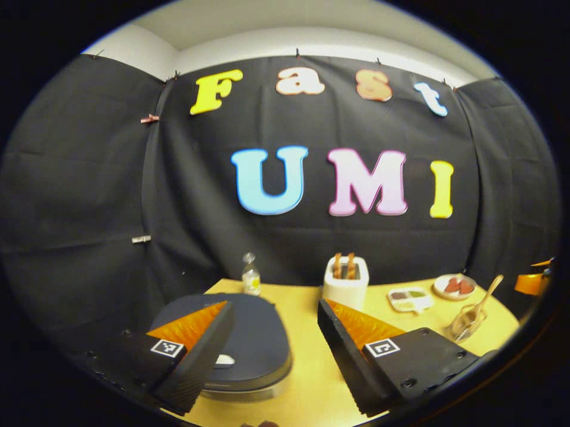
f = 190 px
> pixel (428, 141) or pixel (154, 165) nearer to camera
pixel (428, 141)
> Which sits closer to the camera, pixel (302, 270) or pixel (355, 337), in this frame?
pixel (355, 337)
> Find the depth of pixel (140, 212).
74.1 centimetres
> I want to know how far pixel (355, 337) is from pixel (140, 212).
100.8 centimetres
> Judging from the image, how far is pixel (230, 83) from pixel (154, 165)?
64.7 centimetres
> Find the depth of pixel (273, 266).
78.9 centimetres
